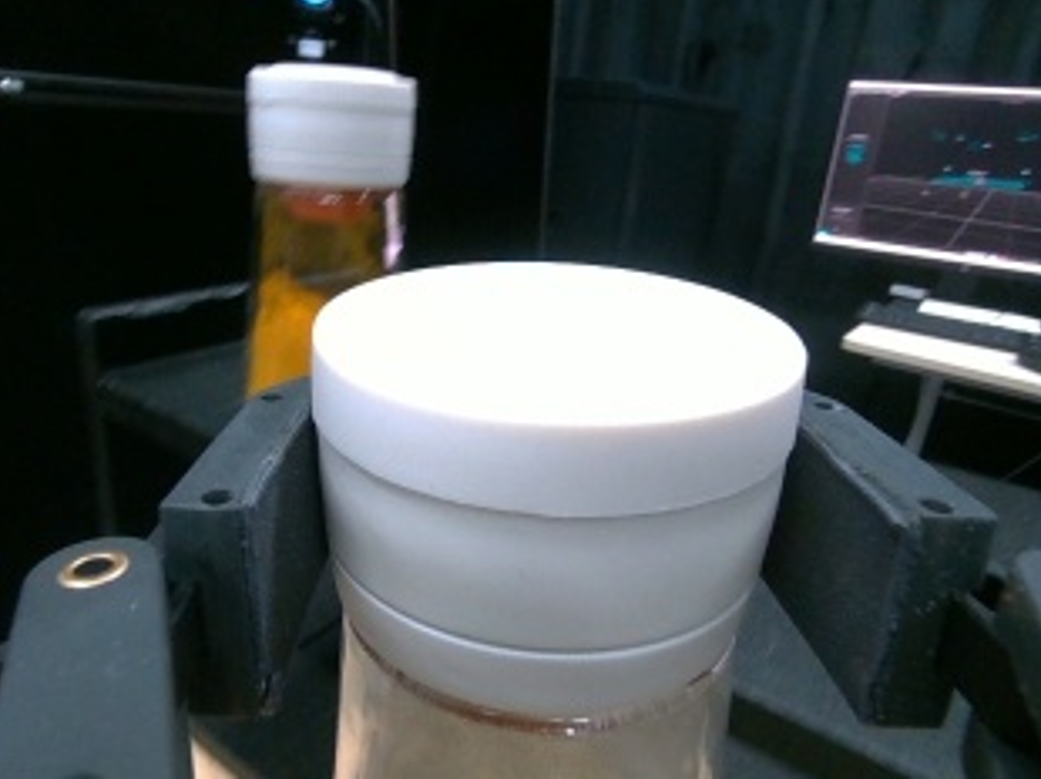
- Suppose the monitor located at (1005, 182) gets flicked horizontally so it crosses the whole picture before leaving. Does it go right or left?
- Left.
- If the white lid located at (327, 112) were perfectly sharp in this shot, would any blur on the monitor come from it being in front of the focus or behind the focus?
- Behind the focus.
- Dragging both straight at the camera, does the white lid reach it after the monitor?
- No.
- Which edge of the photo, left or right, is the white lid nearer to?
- Left.
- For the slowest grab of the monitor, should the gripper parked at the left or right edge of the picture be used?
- Left.
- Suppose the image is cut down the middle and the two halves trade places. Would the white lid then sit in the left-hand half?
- No.
